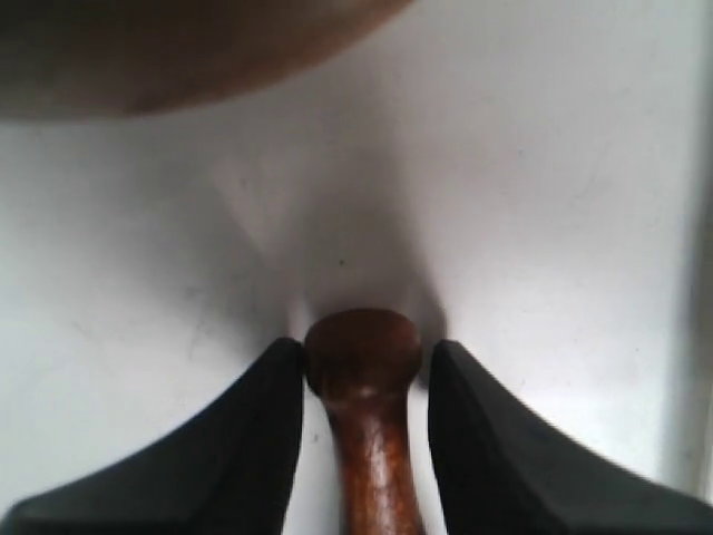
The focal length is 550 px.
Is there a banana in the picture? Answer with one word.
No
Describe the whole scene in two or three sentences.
Two black gripper fingers reach in from the bottom of the view, on either side of a glossy reddish-brown object with a rounded, flared end. It is over a pale, slightly speckled surface with soft shadows. A larger, blurry brown object fills the top left corner, and a darker band runs along the right edge.
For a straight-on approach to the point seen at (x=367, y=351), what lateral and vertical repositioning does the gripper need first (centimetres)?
right 0.1 cm, then up 1.5 cm
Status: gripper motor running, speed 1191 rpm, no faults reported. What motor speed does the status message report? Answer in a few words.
1191 rpm
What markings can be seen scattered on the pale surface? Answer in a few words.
Small dark specks and faint smudges
